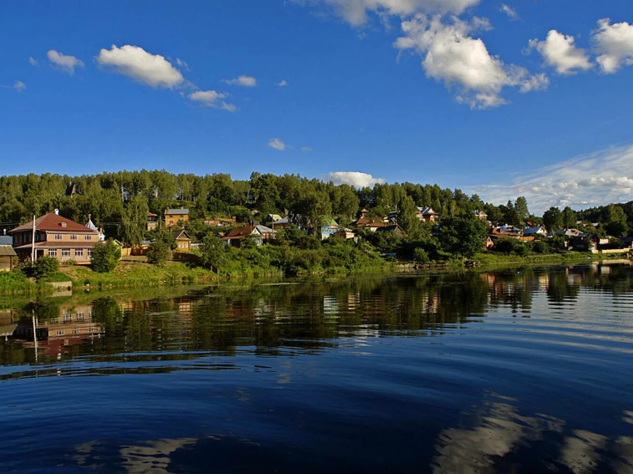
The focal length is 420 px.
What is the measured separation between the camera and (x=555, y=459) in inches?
259

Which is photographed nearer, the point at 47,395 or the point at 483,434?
the point at 483,434

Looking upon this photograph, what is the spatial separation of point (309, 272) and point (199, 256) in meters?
16.8

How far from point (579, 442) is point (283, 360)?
8157 mm

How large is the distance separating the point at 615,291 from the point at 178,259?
175 ft

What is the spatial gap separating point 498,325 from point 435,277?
37252 millimetres

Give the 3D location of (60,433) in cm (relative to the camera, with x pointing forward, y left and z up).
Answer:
(798, 477, -368)

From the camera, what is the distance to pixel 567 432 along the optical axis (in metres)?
7.47

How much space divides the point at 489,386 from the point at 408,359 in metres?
3.06

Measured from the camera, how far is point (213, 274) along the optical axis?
58943mm

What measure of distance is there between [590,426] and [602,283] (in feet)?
118

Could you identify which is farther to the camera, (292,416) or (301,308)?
(301,308)

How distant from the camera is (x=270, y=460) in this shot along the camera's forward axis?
6.76m

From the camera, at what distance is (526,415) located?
821cm

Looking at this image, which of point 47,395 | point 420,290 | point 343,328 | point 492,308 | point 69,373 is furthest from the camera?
point 420,290

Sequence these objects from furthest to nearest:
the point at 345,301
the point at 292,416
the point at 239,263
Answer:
the point at 239,263 → the point at 345,301 → the point at 292,416

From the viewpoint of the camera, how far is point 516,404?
28.9ft

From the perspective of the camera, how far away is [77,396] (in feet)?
33.3

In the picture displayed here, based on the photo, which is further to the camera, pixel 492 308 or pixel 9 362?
pixel 492 308

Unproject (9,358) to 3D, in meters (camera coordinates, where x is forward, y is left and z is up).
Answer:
(14.65, 10.47, -4.17)

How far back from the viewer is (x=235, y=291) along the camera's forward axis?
133 feet

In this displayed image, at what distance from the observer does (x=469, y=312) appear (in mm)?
22484

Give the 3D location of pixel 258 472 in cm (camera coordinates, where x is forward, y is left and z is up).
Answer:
(640, 88, -356)
